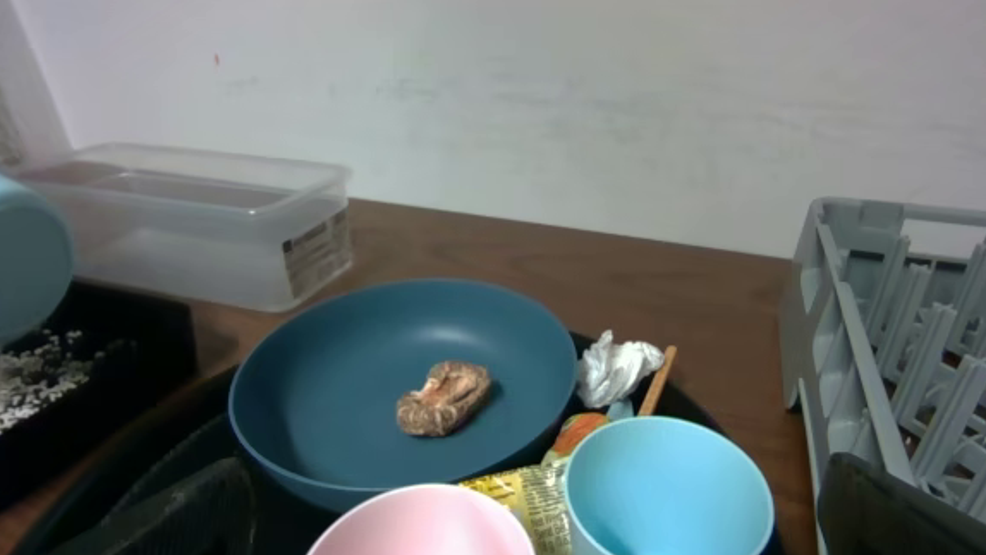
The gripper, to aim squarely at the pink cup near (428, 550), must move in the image down.
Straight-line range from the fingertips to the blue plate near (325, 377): 12.5 in.
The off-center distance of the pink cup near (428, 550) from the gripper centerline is 1.6 in to the left.
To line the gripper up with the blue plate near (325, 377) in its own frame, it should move 5.7 in to the left and 5.3 in down.
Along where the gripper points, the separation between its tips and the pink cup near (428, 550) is 3.2 in.
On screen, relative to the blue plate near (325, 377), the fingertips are lower.
